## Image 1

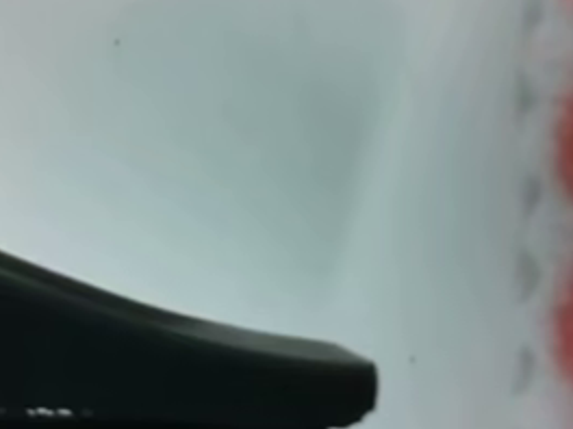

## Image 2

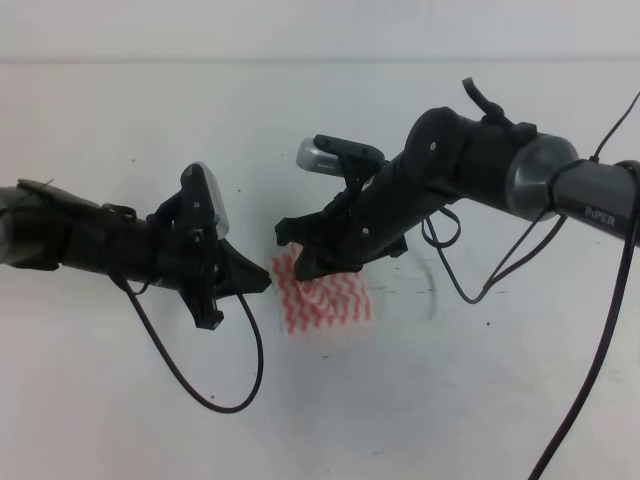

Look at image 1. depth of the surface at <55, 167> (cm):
19.9
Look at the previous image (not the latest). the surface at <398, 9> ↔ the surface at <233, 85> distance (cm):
2.6
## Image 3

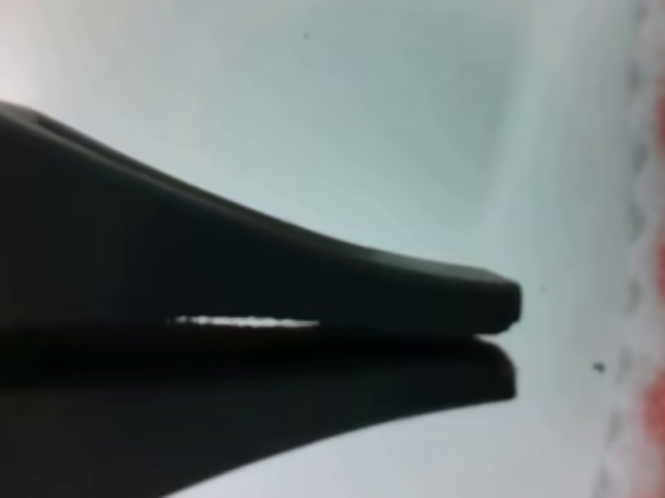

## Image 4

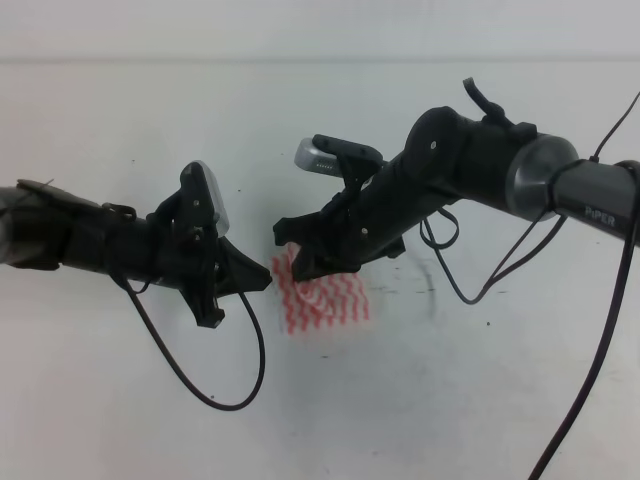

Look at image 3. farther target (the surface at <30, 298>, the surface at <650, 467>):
surface at <650, 467>
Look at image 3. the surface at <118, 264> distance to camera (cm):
10.7
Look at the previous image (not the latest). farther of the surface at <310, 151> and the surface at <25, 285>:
surface at <310, 151>
